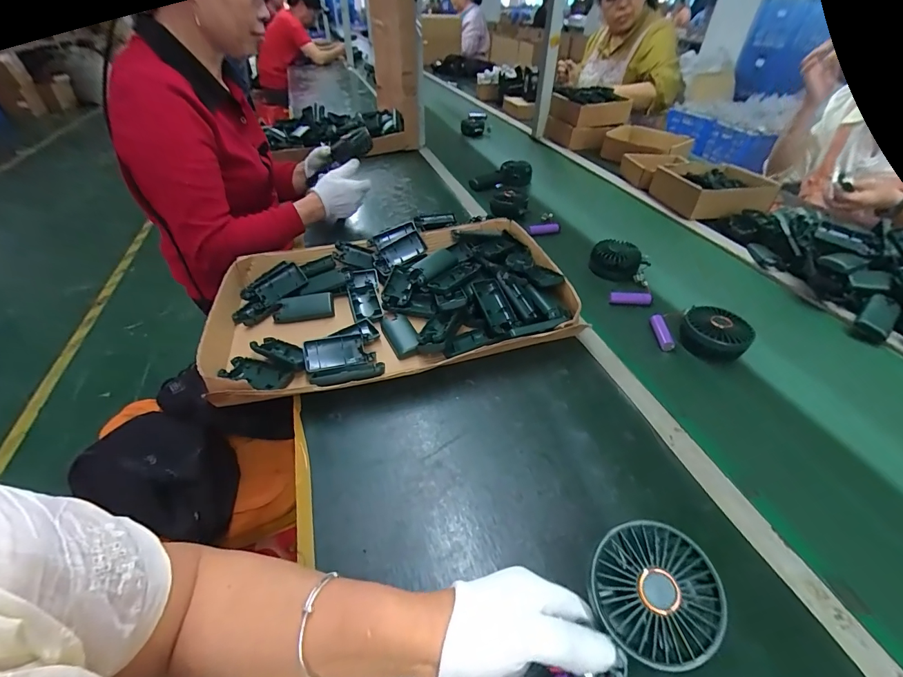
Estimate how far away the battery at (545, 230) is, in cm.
86.2
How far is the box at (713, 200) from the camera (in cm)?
94.1
